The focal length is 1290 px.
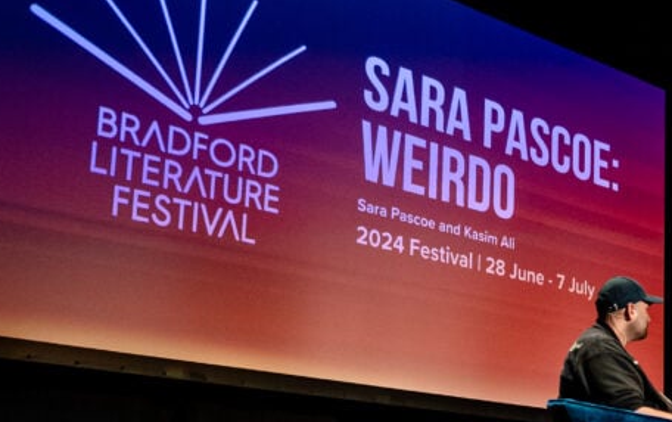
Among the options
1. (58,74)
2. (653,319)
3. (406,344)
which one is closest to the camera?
(58,74)

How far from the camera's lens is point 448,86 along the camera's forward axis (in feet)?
19.5

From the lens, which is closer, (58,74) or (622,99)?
(58,74)

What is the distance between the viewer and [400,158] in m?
5.62

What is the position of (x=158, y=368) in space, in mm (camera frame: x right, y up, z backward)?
(-636, -569, -4789)

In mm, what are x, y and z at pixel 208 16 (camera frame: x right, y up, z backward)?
(-490, 754, -5162)

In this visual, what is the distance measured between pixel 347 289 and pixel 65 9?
61.4 inches

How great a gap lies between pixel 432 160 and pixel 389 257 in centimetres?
51

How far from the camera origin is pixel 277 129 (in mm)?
5243

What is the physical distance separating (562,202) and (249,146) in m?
1.85

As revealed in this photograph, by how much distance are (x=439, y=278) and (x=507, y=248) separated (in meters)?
0.47

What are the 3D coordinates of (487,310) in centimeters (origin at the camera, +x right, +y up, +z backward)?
(69, -45, -586)

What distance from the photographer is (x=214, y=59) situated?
16.9 ft

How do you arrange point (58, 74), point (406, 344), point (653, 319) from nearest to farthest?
point (58, 74)
point (406, 344)
point (653, 319)

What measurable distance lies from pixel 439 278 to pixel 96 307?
1.65 metres

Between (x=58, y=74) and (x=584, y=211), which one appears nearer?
(x=58, y=74)

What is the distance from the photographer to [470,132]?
5.95m

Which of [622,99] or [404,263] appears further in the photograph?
[622,99]

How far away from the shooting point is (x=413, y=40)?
5829mm

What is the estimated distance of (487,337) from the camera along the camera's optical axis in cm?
586

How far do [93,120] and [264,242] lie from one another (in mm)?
834

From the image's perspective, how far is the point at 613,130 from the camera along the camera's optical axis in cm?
670

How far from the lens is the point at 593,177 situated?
6498mm
